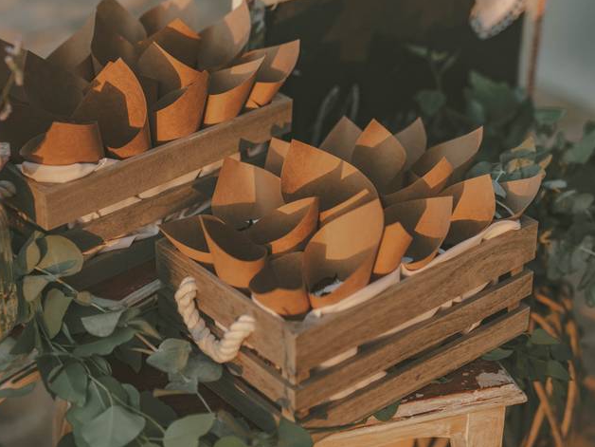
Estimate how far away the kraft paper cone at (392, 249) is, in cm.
89.2
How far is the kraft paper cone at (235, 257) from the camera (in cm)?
90.8
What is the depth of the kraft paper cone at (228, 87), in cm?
108.3
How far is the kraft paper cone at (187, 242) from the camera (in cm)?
94.8
